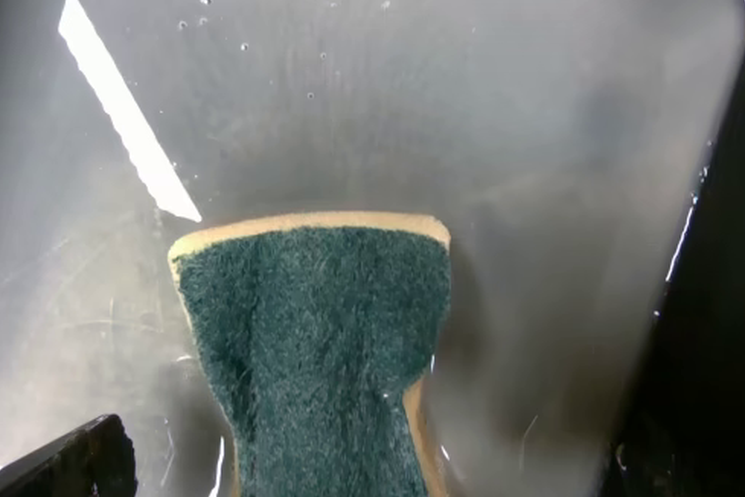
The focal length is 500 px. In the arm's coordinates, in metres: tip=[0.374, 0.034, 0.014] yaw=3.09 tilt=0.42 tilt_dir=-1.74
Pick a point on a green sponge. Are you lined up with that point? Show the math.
Green sponge: pixel (317, 371)
Spot straight below the gripper: (373, 441)
Offset right in the image ≈ -0.010 m
Offset up in the image ≈ 0.015 m
Image right, in the arm's axes = (cos(yaw), sin(yaw)) = (cos(3.09), sin(3.09)) = (-0.999, 0.052)
Image up, in the arm's axes = (-sin(yaw), cos(yaw)) = (-0.052, -0.999)
Move = offset right · image right + offset up · image up = -0.010 · (-0.999, 0.052) + 0.015 · (-0.052, -0.999) = (0.009, -0.016) m
Target = tip + move = (0.374, 0.034) + (0.009, -0.016) = (0.383, 0.018) m
Length of the move = √(0.009² + (-0.016)²) = 0.018 m
Lined up (within 0.02 m)? 0.018 < 0.02, so yes
